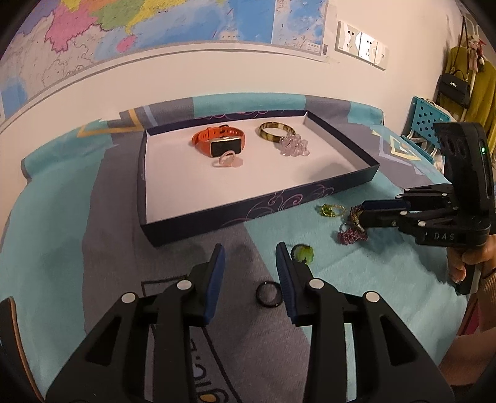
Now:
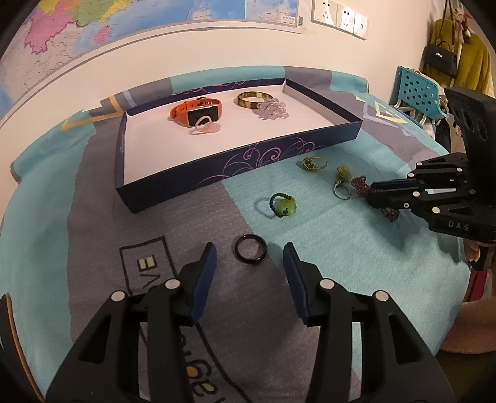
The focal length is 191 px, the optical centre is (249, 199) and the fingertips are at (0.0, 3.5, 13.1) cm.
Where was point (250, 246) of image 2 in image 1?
[269, 292]
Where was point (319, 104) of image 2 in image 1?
[338, 141]
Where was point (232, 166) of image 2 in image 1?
[256, 210]
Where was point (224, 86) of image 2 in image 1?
[247, 114]
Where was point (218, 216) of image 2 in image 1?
[240, 260]
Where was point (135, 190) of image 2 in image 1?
[158, 227]
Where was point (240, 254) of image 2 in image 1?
[259, 298]
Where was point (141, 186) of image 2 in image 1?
[165, 225]
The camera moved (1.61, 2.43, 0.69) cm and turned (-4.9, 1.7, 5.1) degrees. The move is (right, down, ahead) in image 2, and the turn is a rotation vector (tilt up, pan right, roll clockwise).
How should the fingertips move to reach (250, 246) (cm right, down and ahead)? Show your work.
Same point in image 1: (269, 292)
Lens distortion: too large to triangulate
Depth by eye: about 13.2 cm
Right of the camera = (x - centre x) * depth / focal length = (250 - 249) * 13.2 / 191 = 0.1 cm
Down from the camera = (y - centre y) * depth / focal length = (246 - 199) * 13.2 / 191 = 3.2 cm
Offset = (right, down, depth) - fingertips = (0.1, 3.2, 13.2) - (0.0, 3.5, 13.1) = (0.1, -0.3, 0.1) cm
Between the fingers? yes
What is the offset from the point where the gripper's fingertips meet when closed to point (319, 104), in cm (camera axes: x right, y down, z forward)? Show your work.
Same point in image 1: (338, 141)
Lens distortion: too large to triangulate
Depth by eye: about 27.3 cm
Right of the camera: about 11.6 cm
Down from the camera: about -15.9 cm
Offset = (right, down, depth) - fingertips = (11.6, -15.9, 27.3) - (0.0, 3.5, 13.1) = (11.6, -19.4, 14.2) cm
Between the fingers? no
